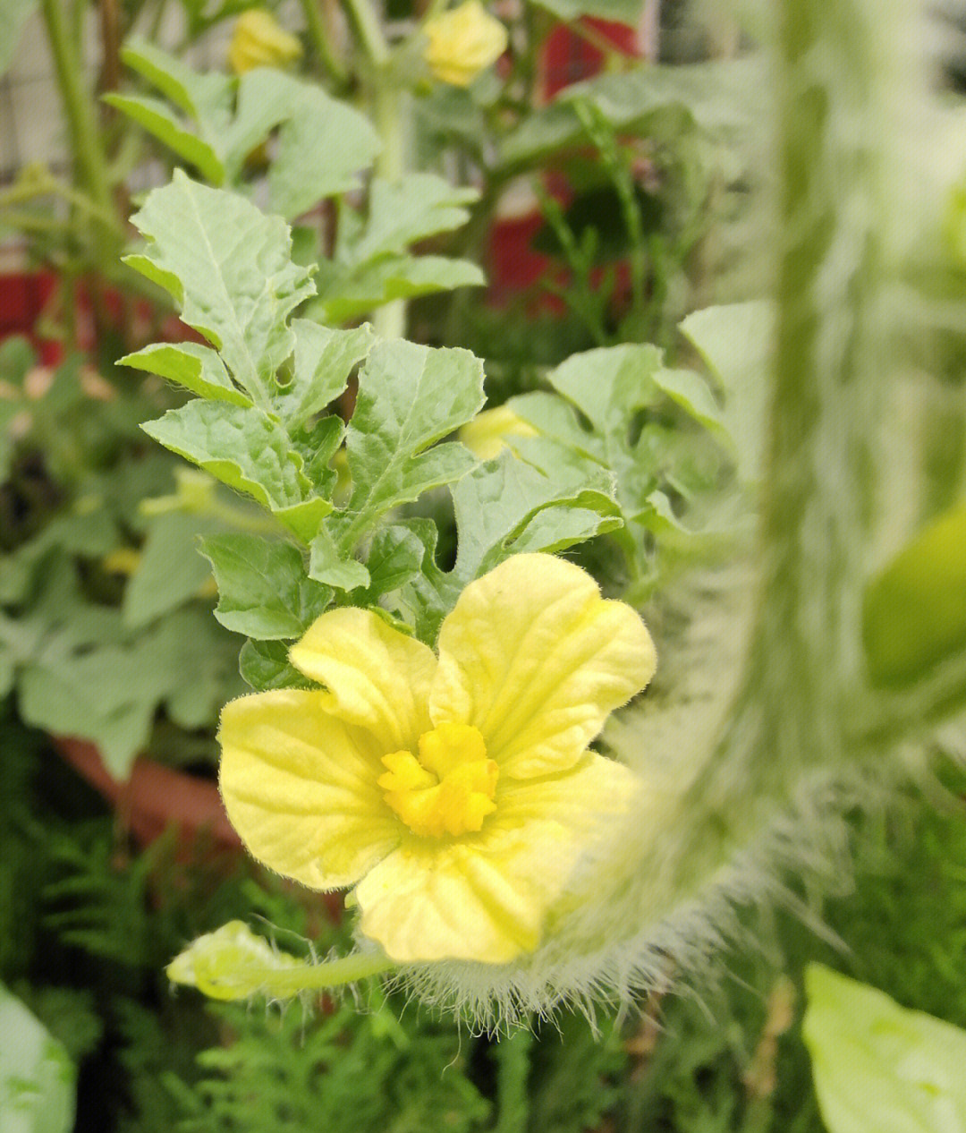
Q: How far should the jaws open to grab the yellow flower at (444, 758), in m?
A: 0.035 meters wide.
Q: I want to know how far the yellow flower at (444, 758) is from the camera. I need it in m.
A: Close to 0.131 meters.
